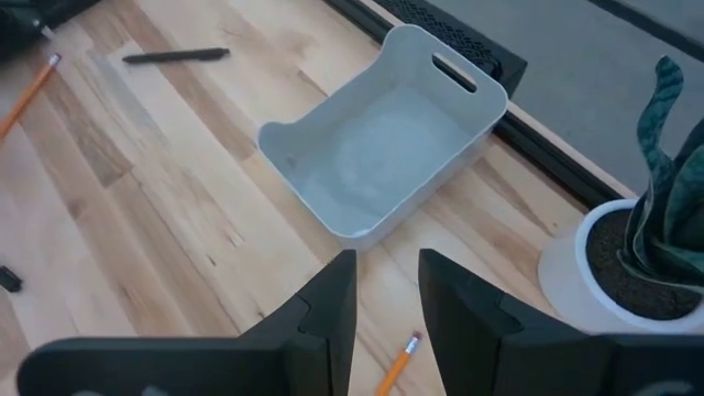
- If y counts upward from the bottom of the image, does min(y of the pencil at column 404, row 356, y of the black pen at column 211, row 54) equal the y of the pencil at column 404, row 356?
- yes
- Which side edge of the image is the pencil at column 404, row 356 not nearer to than the black pen at column 211, row 54, left or right?
- left
- Moving a pointer leftward across the image, is the black pen at column 211, row 54 reached after the pencil at column 404, row 356?
- yes
- Working up from the photo's lower edge, would the potted plant at column 622, row 265 be met sooner than the pencil at column 404, row 356?
- no
- For someone facing the lens head-on, which arm, right or left, would have to reach across their body to touch the potted plant at column 622, row 265?
- right
